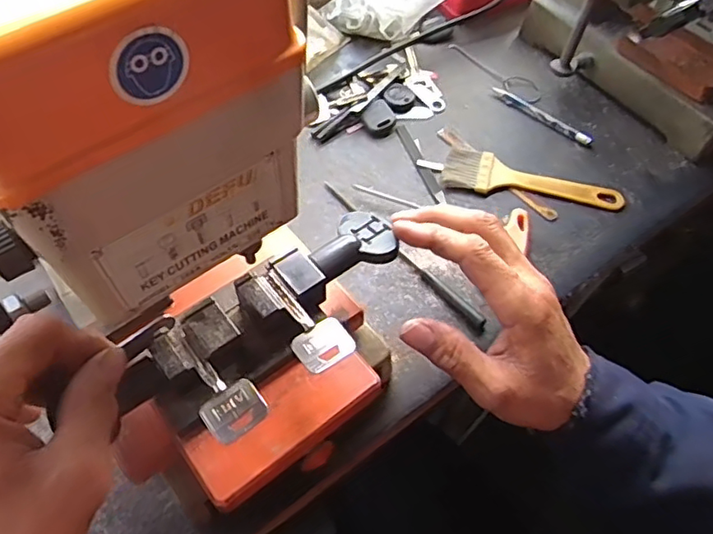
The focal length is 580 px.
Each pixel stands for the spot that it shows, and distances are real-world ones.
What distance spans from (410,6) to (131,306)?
1.420 feet

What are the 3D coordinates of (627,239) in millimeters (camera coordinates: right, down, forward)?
(212, -22, 461)

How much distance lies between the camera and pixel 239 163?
22.5 centimetres

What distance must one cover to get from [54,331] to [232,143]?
11.8 cm

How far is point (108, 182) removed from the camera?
186 millimetres

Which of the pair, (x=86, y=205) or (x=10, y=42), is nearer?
(x=10, y=42)

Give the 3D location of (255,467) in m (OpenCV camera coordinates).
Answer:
(-0.050, 0.099, 0.287)

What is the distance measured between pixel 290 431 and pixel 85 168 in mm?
175

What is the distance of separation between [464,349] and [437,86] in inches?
12.11

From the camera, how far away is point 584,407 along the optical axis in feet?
1.064

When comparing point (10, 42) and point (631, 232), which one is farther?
point (631, 232)

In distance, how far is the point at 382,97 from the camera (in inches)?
20.96

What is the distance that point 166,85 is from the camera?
17.4 centimetres

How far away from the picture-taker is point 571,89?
0.547m

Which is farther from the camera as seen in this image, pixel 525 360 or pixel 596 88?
pixel 596 88

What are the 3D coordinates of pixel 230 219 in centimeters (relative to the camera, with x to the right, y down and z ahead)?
(-5.3, -2.0, 24.4)

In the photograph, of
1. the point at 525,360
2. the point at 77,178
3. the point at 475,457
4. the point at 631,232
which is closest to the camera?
the point at 77,178

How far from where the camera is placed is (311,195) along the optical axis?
1.583 ft

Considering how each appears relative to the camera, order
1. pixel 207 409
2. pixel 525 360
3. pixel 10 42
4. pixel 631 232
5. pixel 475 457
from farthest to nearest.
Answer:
pixel 475 457, pixel 631 232, pixel 525 360, pixel 207 409, pixel 10 42

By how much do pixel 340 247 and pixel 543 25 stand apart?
36.9 cm

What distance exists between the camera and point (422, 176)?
0.494 metres

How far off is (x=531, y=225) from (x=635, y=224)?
0.271 feet

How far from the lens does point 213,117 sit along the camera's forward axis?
19.8 cm
